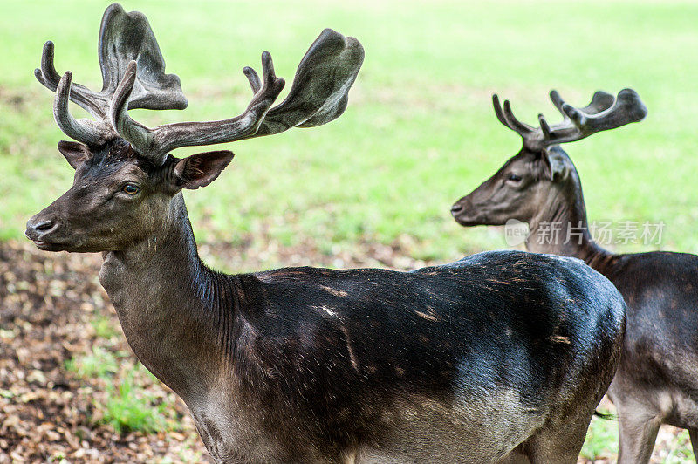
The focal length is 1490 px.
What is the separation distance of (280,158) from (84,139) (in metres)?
18.2

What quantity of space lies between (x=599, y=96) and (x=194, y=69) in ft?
77.8

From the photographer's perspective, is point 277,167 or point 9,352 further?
point 277,167

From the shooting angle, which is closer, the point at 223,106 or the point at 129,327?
the point at 129,327

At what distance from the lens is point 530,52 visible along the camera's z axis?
4431 cm

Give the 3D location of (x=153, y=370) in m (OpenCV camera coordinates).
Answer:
(-0.83, 0.58, 6.29)

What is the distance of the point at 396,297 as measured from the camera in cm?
662

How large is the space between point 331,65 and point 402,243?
11269 millimetres

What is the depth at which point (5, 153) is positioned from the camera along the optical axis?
22.4 meters

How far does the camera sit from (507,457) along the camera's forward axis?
7727mm

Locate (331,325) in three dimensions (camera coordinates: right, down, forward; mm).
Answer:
(-76, 398, 6320)

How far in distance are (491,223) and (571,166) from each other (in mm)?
886

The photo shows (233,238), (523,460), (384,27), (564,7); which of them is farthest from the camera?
(564,7)

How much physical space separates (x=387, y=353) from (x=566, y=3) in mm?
58663

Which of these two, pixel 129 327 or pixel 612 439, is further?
pixel 612 439

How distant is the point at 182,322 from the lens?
20.4 feet

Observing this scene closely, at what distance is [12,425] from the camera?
10.1 m

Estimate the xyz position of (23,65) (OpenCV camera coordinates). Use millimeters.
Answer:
(-6618, -3376, 30266)

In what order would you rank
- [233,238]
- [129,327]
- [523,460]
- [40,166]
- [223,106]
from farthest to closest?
[223,106], [40,166], [233,238], [523,460], [129,327]

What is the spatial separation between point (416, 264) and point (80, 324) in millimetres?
4504

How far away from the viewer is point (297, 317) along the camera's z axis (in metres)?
6.33

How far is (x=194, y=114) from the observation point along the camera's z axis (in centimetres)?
2691

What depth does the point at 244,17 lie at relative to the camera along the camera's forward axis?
49.1 m
